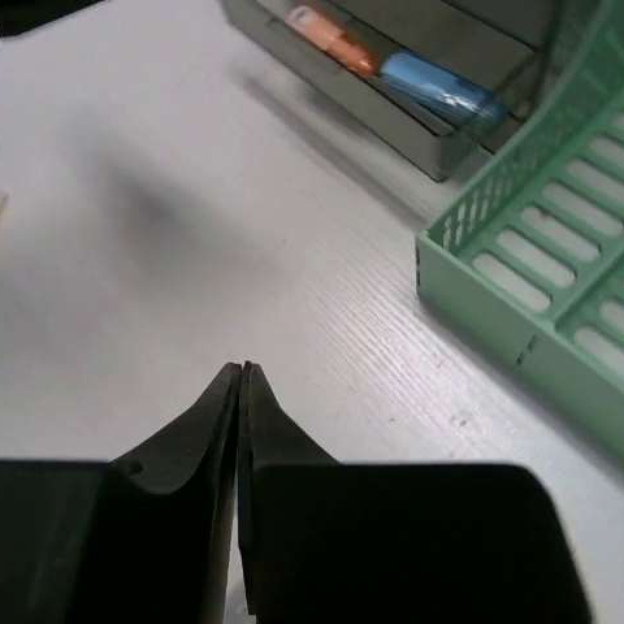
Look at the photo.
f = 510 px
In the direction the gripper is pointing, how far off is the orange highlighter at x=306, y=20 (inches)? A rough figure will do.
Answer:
Roughly 13 in.
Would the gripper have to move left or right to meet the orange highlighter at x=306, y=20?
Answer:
It's right for the orange highlighter at x=306, y=20.
